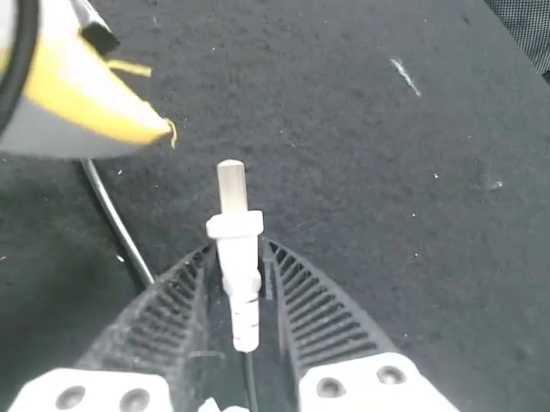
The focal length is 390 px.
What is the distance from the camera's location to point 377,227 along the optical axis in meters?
0.22

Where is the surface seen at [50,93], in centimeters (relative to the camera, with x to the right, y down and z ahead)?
(-4.2, -2.0, 7.5)

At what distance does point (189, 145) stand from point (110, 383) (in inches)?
5.32

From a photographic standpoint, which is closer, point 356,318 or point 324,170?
point 356,318

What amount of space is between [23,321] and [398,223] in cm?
18.5

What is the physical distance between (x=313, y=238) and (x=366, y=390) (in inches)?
5.00

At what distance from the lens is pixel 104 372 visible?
0.249 feet

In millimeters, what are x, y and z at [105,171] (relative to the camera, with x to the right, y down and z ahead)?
(-73, -13, 172)

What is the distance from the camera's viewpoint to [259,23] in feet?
0.80

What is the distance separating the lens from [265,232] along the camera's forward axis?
0.19 m

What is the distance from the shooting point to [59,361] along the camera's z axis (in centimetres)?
13.9

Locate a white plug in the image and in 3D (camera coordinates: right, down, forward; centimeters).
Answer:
(234,225), at (-1.0, 0.7, 11.0)

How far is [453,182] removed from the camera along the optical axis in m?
0.26

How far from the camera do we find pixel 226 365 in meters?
0.16

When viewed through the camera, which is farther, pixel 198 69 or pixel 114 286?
pixel 198 69

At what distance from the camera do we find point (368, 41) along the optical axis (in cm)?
28.3

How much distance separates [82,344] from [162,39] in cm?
15.6

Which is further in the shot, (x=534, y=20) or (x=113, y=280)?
(x=534, y=20)
